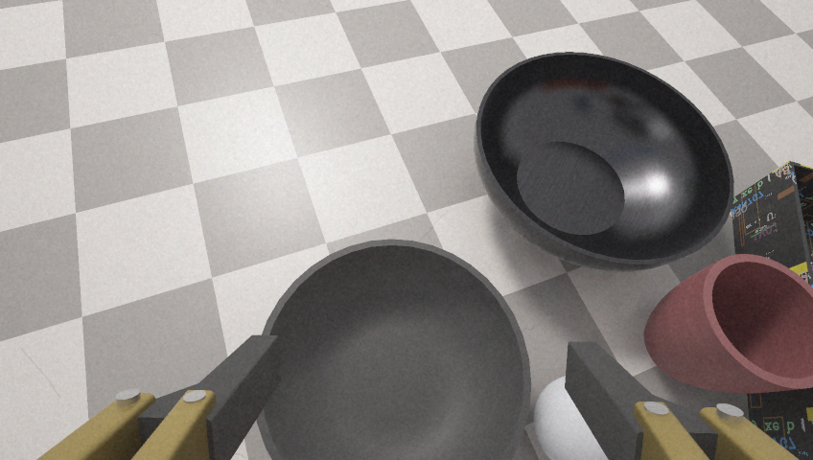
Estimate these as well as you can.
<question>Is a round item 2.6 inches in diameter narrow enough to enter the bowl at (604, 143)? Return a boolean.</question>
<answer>True</answer>
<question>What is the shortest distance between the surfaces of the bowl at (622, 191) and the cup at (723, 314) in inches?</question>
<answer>0.3 inches.</answer>
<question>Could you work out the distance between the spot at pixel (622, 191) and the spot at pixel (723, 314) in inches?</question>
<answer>3.2 inches.</answer>
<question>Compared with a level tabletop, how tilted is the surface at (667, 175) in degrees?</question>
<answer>44°.</answer>
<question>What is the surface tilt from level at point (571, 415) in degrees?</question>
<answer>37°.</answer>
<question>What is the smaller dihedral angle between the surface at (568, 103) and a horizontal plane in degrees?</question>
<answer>43°.</answer>
